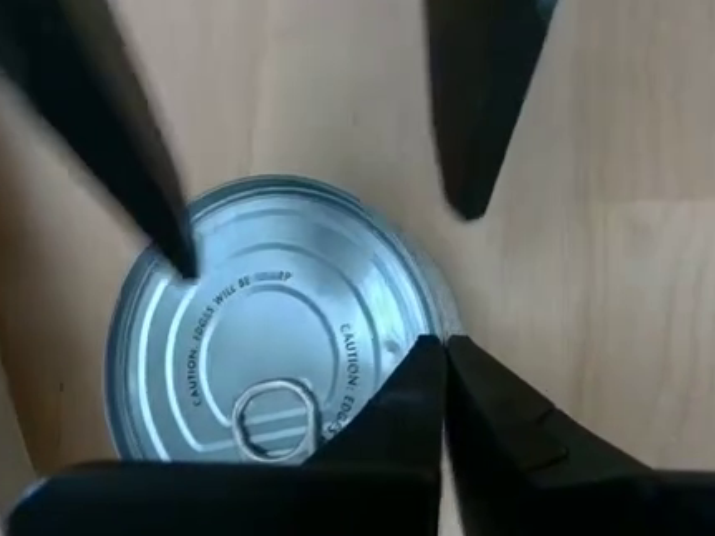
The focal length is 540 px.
what is distance of pixel (x=148, y=45) to the camera
Answer:
About 18.9 cm.
what is distance of pixel (x=483, y=150) to the camera
Answer:
About 8.9 cm.
what is distance of pixel (x=279, y=70) to the camera
Answer:
About 16.8 cm.
what is distance of pixel (x=695, y=85) to the camera
Answer:
About 12.3 cm.
what is distance of pixel (x=57, y=165) to the camera
Answer:
About 19.7 cm.
what is distance of pixel (x=709, y=92) to the camera
Answer:
About 12.2 cm.
